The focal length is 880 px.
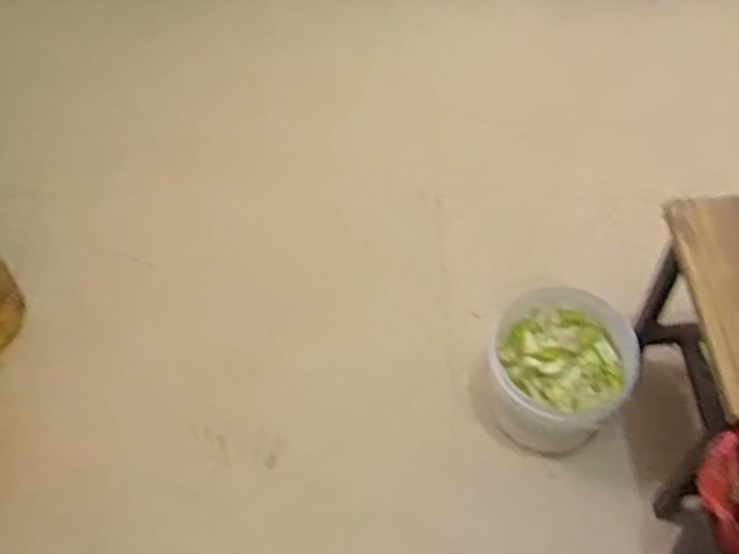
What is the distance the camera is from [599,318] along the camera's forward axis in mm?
1518

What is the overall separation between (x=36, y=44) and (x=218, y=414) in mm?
1117

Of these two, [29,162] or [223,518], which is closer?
[223,518]

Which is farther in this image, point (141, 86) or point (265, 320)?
point (141, 86)

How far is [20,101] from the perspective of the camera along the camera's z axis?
83.70 inches

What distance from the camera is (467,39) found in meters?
2.10

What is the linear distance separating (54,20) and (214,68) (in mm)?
445

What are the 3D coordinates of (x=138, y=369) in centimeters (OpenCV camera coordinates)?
(-41.9, 17.2, 168.6)

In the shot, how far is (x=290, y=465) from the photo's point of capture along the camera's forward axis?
1.59 meters

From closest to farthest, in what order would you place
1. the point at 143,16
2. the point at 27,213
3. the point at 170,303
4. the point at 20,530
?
the point at 20,530 < the point at 170,303 < the point at 27,213 < the point at 143,16

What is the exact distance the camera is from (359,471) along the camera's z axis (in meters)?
1.59

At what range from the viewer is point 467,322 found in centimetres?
171.6

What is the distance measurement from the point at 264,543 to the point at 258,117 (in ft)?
3.13

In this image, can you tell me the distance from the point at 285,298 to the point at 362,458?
339 millimetres

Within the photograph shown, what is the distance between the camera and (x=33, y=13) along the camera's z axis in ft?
7.49

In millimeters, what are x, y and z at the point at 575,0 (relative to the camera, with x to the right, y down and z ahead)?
(505, -670, 2122)

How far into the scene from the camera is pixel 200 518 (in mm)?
1571

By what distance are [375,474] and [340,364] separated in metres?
0.22

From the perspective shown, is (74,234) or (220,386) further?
(74,234)

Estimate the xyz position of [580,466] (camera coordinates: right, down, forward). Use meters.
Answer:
(0.378, 0.339, 1.532)

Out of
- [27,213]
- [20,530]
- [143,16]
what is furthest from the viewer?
[143,16]

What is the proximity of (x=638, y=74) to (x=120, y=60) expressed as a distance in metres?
1.21

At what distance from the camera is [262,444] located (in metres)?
1.62
